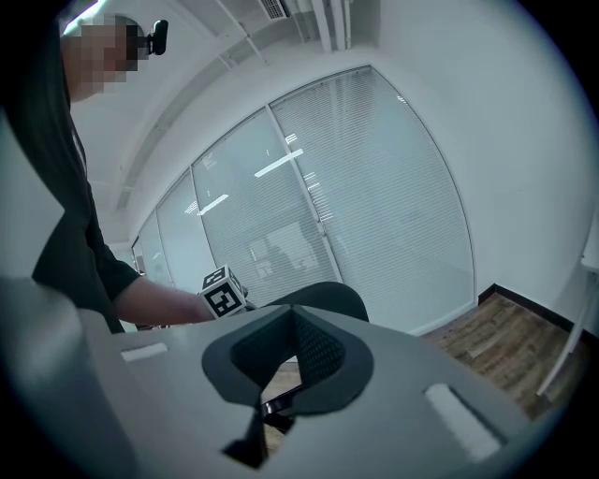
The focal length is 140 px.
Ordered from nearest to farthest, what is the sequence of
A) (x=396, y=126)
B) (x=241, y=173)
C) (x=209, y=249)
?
1. (x=396, y=126)
2. (x=241, y=173)
3. (x=209, y=249)

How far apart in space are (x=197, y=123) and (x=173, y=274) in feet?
7.445

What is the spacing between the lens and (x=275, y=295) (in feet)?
3.947

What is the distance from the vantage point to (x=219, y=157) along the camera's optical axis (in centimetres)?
130.7

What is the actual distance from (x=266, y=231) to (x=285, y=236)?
0.607 ft

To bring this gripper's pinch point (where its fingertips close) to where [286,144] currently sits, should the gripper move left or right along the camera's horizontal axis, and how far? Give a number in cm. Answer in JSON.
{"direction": "left", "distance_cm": 8.5}

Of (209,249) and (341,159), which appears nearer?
(341,159)

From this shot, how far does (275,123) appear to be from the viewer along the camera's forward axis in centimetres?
108.3

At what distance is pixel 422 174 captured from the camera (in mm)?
777

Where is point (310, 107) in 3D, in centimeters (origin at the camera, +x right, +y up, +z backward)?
(11.0, 116.3, -98.5)

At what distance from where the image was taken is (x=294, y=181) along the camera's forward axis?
42.33 inches

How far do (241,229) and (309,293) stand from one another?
1.091 metres

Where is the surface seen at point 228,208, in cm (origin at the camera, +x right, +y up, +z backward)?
(-67.9, 29.3, -129.5)

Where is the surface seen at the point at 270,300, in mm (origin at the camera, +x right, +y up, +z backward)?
(-246, -577, -1218)

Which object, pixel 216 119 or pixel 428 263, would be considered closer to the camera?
pixel 428 263

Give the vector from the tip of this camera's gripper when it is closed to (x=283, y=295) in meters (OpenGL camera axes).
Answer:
(-0.122, -0.448, -1.072)

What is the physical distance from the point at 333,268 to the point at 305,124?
47.52 inches

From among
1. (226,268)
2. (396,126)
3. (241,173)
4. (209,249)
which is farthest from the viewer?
(209,249)

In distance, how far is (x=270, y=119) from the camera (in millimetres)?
1110

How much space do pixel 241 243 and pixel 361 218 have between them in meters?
1.058

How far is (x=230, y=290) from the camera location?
0.241m

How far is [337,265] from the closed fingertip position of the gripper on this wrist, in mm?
958

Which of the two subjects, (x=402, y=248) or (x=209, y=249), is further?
(x=209, y=249)

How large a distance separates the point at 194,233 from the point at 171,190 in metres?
0.913

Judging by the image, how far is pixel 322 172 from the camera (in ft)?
3.266

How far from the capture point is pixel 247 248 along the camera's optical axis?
1.255 meters

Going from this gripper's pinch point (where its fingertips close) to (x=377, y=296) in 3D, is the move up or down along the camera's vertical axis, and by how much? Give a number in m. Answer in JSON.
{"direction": "down", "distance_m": 0.385}
